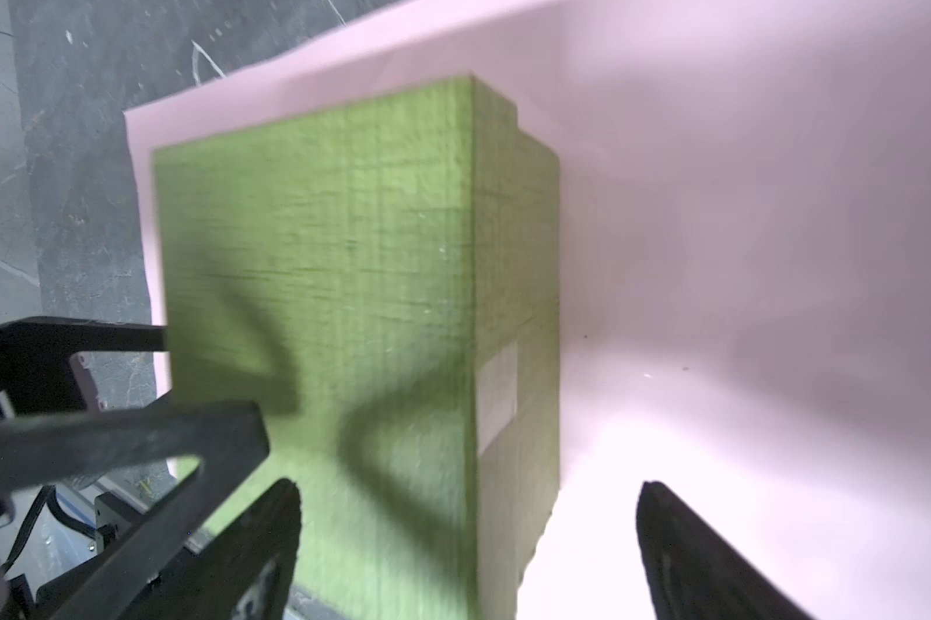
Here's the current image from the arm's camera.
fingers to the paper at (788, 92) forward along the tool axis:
6 cm
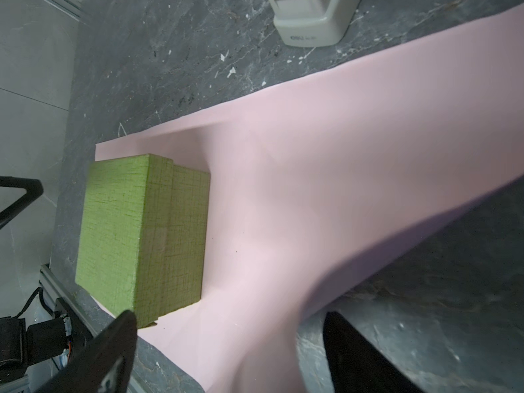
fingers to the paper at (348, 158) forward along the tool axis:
8 cm
